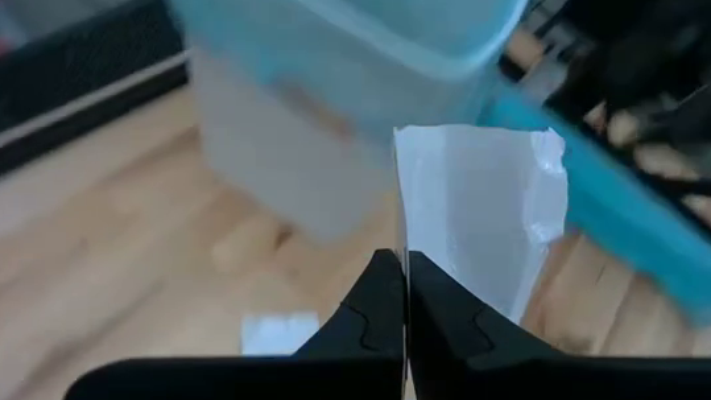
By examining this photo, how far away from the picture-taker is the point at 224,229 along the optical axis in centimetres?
45.2

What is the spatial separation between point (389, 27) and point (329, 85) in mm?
172

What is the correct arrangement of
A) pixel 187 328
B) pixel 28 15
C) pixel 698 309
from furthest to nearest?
pixel 28 15, pixel 698 309, pixel 187 328

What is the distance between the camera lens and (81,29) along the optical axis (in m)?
0.815

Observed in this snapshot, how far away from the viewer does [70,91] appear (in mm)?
747

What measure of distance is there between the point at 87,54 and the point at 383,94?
78.4 centimetres

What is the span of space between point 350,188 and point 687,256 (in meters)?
0.473

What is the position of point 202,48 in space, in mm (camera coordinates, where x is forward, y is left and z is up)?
(264, 94, 94)

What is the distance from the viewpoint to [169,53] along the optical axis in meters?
0.846

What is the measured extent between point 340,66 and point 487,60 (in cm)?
8.1

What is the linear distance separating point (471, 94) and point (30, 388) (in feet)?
1.317

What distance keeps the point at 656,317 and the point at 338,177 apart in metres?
0.499

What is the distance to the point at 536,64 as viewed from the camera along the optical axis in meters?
0.721

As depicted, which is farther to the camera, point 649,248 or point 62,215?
point 649,248

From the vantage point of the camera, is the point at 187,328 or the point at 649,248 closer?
the point at 187,328

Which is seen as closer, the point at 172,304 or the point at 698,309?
the point at 172,304

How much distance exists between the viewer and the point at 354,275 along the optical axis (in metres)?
0.467

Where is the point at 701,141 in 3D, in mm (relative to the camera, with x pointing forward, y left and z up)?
(324, -269, 45)

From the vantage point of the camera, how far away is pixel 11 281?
37.6 cm

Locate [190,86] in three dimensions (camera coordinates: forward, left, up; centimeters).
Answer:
(52.4, 20.1, 13.9)

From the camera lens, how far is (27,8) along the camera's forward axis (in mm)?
1487

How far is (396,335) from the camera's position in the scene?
0.064 metres

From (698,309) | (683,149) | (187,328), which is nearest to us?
(683,149)
